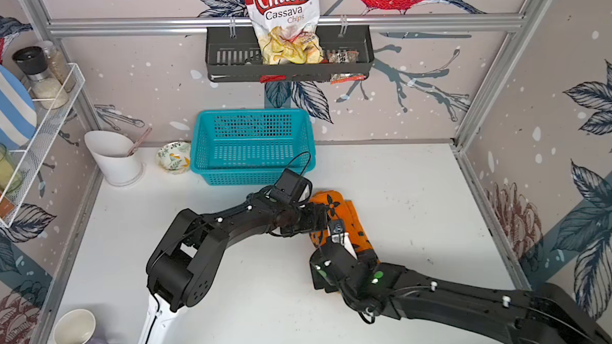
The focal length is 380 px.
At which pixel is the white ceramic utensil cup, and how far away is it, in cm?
(115, 153), 110.8 cm
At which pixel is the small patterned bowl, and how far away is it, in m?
(175, 158), 1.187 m
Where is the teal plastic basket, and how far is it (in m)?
(229, 147), 1.235 m
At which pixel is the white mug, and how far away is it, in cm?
(73, 336), 81.9 cm
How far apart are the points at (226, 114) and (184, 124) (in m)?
0.15
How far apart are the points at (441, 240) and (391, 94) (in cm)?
46.4
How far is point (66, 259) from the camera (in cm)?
103.9
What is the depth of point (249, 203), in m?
0.73
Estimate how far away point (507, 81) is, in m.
1.05
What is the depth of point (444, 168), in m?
1.17
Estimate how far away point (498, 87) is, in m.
1.08
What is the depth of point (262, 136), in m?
1.24
